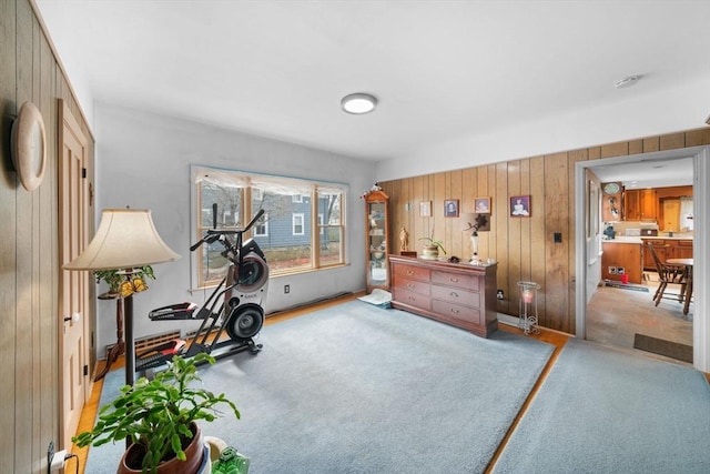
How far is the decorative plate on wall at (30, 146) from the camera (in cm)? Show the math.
Edges: (29, 101), (28, 191)
True size ≈ 31.0 cm
Size in the image = √((29 − 28)² + (191 − 101)²) = 90 px
Focal length ≈ 280 px
Distance from the camera = focal length × true size / size in the image = 280 × 31.0 / 90 = 96.4 cm
